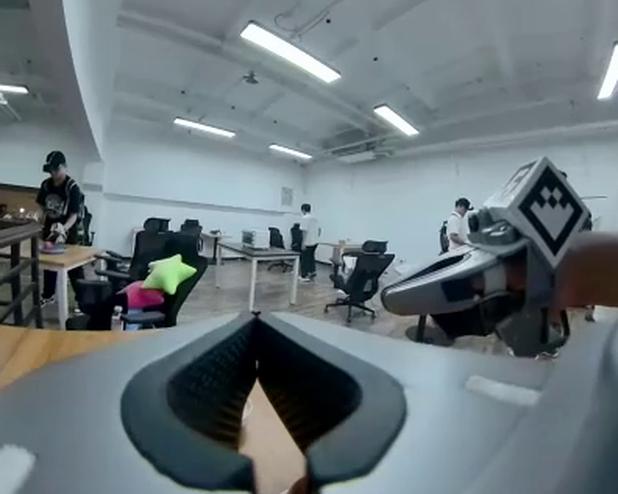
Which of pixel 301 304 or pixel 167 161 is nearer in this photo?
pixel 301 304

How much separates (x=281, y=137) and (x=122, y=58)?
383.8 centimetres

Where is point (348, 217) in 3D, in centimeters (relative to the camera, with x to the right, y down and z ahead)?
(101.8, -73.2, 600.1)

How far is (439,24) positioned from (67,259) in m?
4.703

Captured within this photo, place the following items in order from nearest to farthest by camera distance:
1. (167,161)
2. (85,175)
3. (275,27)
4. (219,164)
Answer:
1. (275,27)
2. (85,175)
3. (167,161)
4. (219,164)

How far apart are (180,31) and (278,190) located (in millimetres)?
4790

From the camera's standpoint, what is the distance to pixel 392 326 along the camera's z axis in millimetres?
2937

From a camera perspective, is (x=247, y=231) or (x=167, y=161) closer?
(x=247, y=231)

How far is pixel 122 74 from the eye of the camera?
238.6 cm

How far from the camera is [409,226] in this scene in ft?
16.703

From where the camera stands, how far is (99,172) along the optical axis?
339.0 cm

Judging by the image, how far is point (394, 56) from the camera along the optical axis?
9.110ft

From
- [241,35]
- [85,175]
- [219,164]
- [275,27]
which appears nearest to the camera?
[241,35]

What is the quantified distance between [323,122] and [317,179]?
191.6 cm

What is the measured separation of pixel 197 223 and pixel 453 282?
566.4cm

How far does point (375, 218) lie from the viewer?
5.573 m

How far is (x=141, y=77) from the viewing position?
2.599 metres

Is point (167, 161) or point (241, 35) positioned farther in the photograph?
point (167, 161)

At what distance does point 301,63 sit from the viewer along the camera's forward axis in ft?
6.355

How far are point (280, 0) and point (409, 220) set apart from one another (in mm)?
4649

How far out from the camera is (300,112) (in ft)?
14.541

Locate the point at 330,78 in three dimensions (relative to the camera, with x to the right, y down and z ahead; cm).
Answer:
(31.9, -186.1, 224.3)

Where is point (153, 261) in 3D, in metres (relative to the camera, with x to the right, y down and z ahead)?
(-1.556, 0.200, 2.076)
